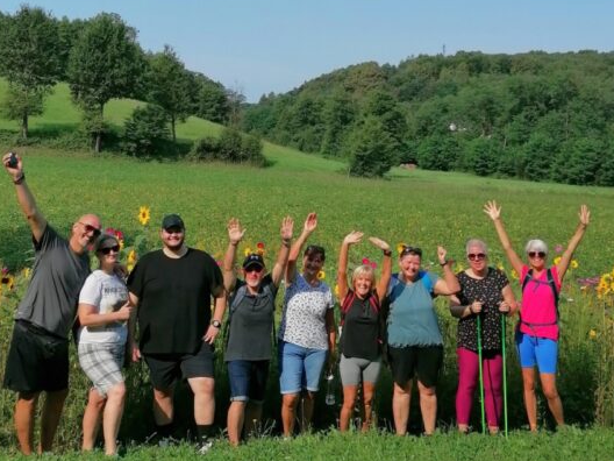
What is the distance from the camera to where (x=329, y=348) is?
7.25 meters

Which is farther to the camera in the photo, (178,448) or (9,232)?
(9,232)

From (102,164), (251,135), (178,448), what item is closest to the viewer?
(178,448)

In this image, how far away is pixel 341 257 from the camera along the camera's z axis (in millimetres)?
7391

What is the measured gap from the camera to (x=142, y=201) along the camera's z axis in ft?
113

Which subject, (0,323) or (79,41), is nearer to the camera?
(0,323)

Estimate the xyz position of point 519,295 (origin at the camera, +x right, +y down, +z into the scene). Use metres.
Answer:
(2.89, 0.88, 11.68)

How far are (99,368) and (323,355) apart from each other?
6.17ft

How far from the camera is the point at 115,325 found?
6.23 meters

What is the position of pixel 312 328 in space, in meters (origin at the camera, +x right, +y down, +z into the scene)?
(0.04, 0.81, 7.05)

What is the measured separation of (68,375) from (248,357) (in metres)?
1.40

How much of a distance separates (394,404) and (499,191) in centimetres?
5045

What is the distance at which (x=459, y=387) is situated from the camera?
745cm

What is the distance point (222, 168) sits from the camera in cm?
6164

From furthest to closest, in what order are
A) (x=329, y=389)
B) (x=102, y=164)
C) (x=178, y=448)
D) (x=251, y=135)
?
1. (x=251, y=135)
2. (x=102, y=164)
3. (x=329, y=389)
4. (x=178, y=448)

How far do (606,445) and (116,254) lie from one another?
12.8 feet

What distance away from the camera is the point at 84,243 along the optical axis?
6361 millimetres

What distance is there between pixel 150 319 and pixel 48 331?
2.75ft

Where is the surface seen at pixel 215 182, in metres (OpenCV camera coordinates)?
(-4.98, -2.62, 46.64)

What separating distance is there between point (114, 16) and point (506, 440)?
245 feet

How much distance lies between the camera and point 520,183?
7269 centimetres

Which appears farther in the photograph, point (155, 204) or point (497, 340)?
point (155, 204)

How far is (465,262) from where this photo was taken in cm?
1962
